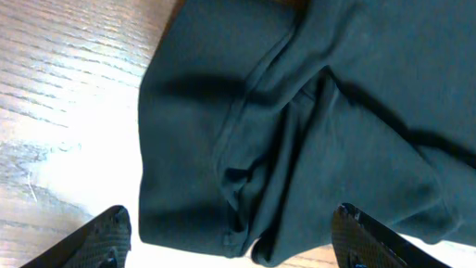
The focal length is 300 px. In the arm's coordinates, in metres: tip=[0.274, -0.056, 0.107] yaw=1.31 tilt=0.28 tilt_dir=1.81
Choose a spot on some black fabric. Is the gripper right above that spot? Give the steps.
Black fabric: pixel (350, 104)
Where the gripper would land: (189, 112)
Gap right in the picture ≈ 0.121 m
Gap up in the picture ≈ -0.002 m
Picture right, in the arm's axes = (cos(yaw), sin(yaw)) = (cos(1.31), sin(1.31)) = (0.258, 0.966)
Picture up, in the arm's axes = (-sin(yaw), cos(yaw)) = (-0.966, 0.258)
Move = gap right * picture right + gap up * picture up = 0.121 * (0.258, 0.966) + (-0.002) * (-0.966, 0.258) = (0.033, 0.116) m
Target = tip + move = (0.274, -0.056) + (0.033, 0.116) = (0.307, 0.060) m
Length of the move = sqrt(0.033^2 + 0.116^2) = 0.121 m
Lined up (within 0.02 m)? 0.121 >= 0.02, so no
